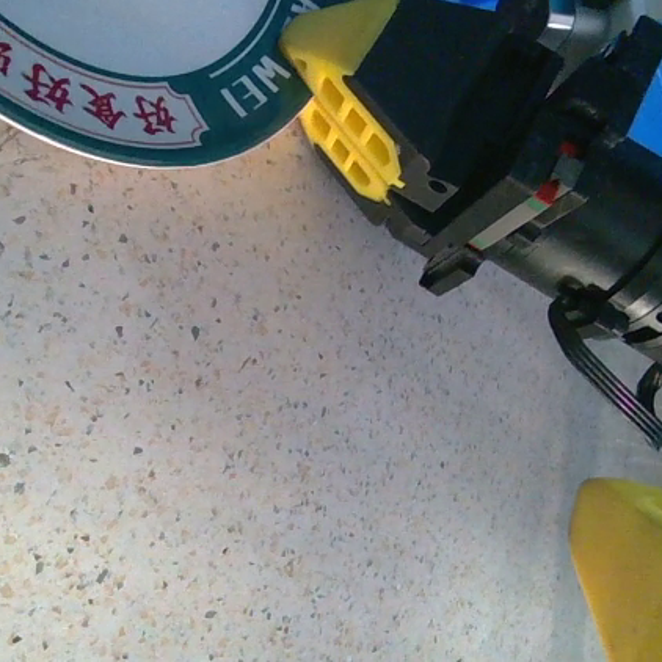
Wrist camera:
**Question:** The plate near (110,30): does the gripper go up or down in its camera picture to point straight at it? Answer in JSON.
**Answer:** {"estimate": "up"}

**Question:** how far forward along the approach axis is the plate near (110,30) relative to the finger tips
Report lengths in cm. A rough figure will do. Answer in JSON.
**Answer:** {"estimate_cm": 11}

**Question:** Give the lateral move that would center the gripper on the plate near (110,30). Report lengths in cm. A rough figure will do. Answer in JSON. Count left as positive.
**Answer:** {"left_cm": 5}

